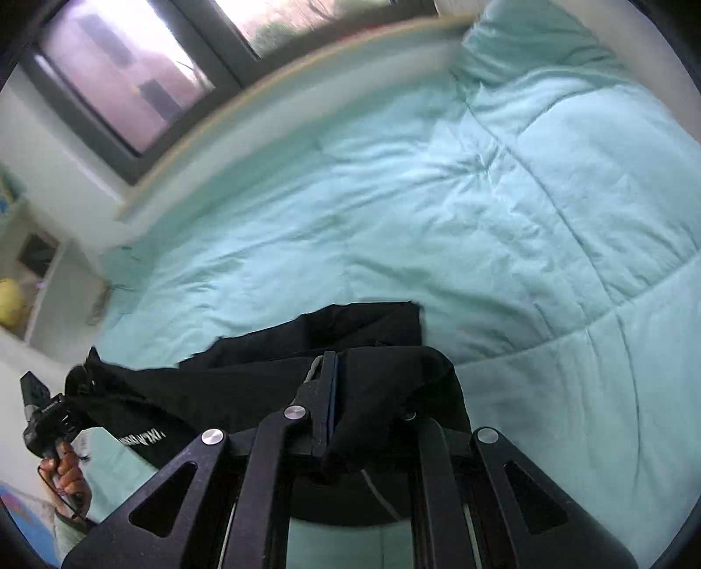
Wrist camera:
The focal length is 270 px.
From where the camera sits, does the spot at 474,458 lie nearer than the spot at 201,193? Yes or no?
Yes.
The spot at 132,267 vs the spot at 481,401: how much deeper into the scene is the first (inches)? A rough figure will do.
Approximately 23 inches.
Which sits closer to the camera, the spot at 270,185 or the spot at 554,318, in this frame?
The spot at 554,318.
